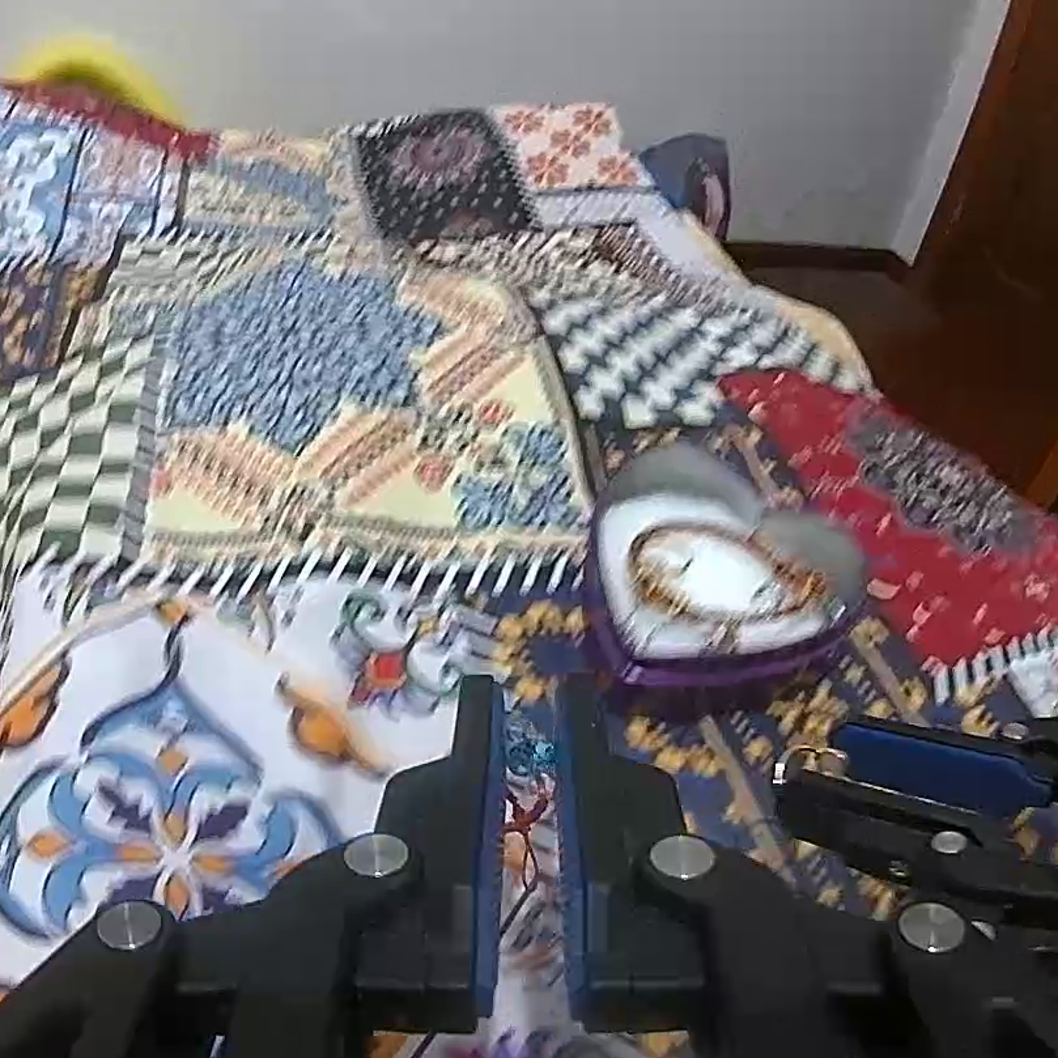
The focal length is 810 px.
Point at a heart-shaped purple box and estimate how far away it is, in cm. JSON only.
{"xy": [680, 489], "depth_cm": 30.4}
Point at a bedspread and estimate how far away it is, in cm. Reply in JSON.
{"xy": [173, 460], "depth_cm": 28.4}
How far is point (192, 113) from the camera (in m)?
1.189
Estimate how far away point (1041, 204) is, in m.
1.611
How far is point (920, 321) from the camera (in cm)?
199.8
